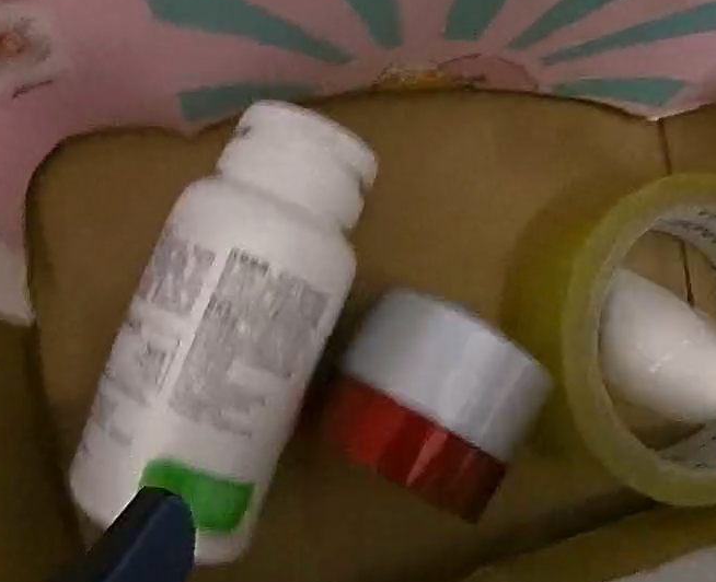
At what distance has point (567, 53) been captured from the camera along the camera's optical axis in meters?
0.17

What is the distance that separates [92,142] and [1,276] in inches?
2.05

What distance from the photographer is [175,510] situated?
0.352ft

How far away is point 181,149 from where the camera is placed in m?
0.19

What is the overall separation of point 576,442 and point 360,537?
0.223 ft

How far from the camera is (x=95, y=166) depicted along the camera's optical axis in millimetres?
185

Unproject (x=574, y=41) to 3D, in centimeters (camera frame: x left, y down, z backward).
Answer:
(-5.5, -6.7, -16.4)

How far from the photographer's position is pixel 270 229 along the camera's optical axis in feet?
0.48

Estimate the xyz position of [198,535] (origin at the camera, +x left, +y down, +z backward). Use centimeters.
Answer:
(3.7, 5.4, -14.2)

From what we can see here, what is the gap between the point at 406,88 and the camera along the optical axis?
0.19m

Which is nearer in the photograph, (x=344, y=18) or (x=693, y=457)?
(x=344, y=18)

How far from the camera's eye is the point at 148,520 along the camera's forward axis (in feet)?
0.33

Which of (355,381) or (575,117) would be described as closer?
(355,381)

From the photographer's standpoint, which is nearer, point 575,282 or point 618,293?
point 575,282

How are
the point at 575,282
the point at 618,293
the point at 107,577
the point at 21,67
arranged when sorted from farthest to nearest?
the point at 618,293 > the point at 575,282 > the point at 21,67 > the point at 107,577

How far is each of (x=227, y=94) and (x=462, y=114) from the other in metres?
0.07

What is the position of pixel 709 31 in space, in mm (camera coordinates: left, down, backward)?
(-91, -72, -153)

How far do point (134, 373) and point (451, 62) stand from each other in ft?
0.38

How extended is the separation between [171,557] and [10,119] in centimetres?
11.6

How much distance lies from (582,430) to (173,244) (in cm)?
11.0

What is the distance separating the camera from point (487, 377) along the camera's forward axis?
150 millimetres

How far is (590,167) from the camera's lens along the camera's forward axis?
202 mm

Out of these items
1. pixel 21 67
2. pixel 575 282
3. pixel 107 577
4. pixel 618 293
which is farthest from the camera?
pixel 618 293
